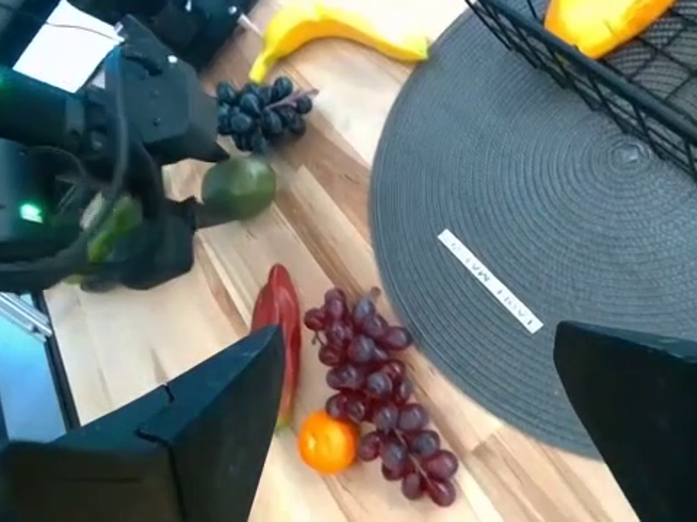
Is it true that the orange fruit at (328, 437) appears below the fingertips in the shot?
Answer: yes
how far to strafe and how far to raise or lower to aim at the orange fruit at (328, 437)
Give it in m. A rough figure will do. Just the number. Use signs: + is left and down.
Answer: (+0.05, +0.17)
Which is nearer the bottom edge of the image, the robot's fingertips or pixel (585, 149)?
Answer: the robot's fingertips
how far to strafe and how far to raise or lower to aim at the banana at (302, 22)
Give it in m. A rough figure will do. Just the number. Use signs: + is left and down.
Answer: (+0.08, -0.11)
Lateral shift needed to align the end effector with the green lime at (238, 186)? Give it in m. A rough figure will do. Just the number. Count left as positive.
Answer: +0.13
